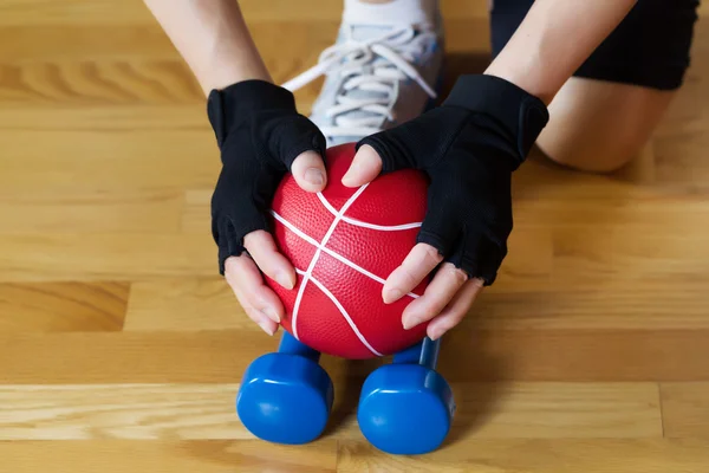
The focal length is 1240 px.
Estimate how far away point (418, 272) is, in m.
0.79
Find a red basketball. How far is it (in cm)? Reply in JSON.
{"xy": [349, 259], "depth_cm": 79.3}
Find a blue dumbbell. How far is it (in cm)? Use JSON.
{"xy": [407, 402], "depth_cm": 81.9}
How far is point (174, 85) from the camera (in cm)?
116.6
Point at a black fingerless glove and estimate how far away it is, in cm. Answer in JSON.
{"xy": [468, 166], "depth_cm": 81.4}
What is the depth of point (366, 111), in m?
1.00
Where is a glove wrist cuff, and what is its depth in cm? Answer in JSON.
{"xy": [502, 107], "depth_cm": 84.2}
